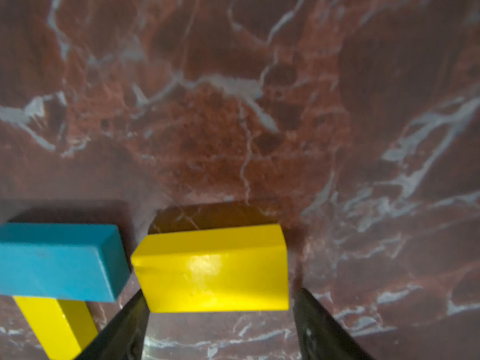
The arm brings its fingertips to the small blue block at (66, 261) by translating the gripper 65 mm to the left, 22 mm up and 2 mm back.
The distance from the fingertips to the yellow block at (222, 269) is 29 mm.
